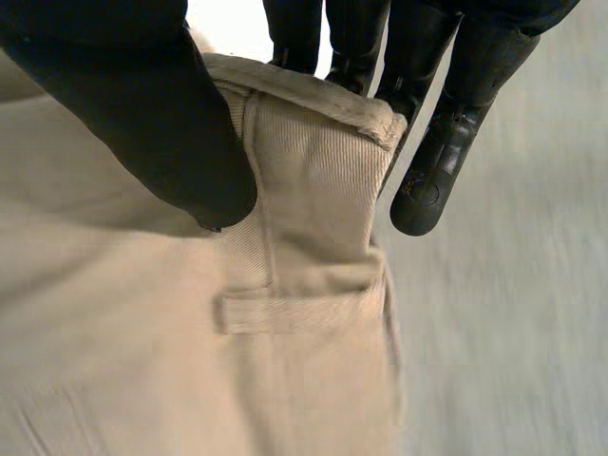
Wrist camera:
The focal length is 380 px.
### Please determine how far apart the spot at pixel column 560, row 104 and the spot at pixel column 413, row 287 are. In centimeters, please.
I'd say 36.8 centimeters.

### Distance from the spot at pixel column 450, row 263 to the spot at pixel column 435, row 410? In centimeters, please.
Close to 21.9 centimeters.

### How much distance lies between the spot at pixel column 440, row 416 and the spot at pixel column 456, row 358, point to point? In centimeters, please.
I'd say 8.6 centimeters.

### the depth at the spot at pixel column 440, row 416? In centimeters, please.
Maybe 53.8 centimeters.

